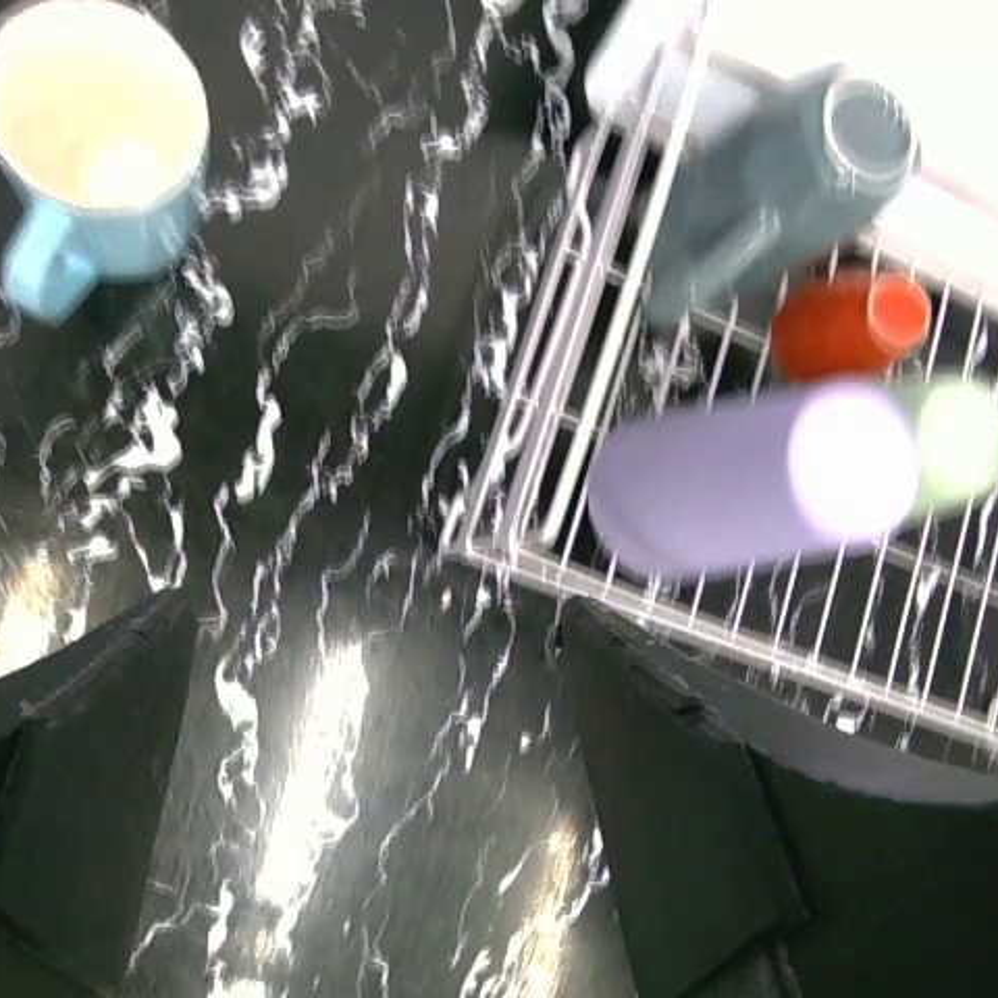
Find the left/right offset of the orange mug near column 853, row 323 relative to the tips of the gripper. Report lengths in inches. Roughly is fine. Don't use digits.
right by nine inches
What's the depth to the orange mug near column 853, row 323? Report lengths in inches. Roughly is fine. Don't use digits.
sixteen inches
would 7.7 inches of forward travel leave the gripper short of the light blue cup near column 86, row 92
yes
In this wrist-cam shot, is the light blue cup near column 86, row 92 on the left or the right side of the fingers?
left
